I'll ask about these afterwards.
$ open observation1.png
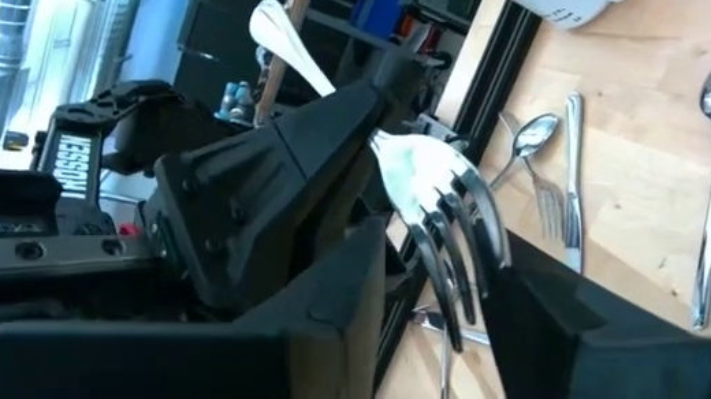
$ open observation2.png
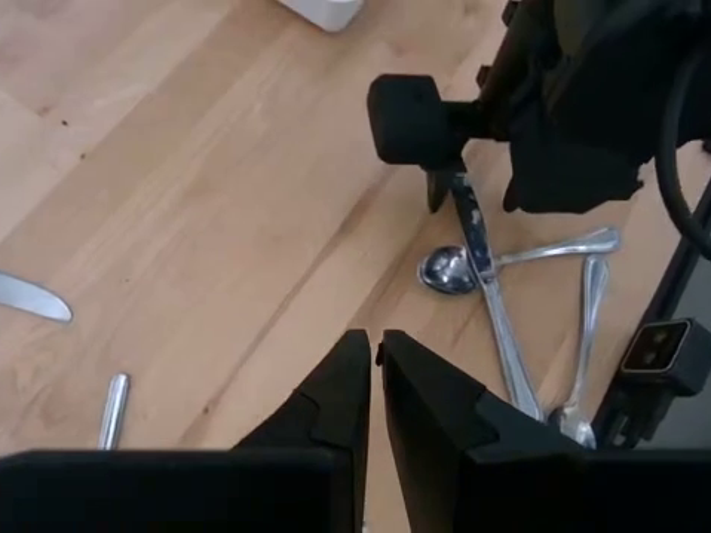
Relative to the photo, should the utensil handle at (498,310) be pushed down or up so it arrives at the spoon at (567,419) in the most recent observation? down
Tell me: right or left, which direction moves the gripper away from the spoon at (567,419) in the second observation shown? left
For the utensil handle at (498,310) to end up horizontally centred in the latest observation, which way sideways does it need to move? left
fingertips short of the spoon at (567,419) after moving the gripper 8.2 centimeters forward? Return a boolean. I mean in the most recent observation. true
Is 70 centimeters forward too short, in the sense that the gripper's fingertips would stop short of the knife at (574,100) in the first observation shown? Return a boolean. false
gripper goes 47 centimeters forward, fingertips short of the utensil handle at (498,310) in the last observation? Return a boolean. false
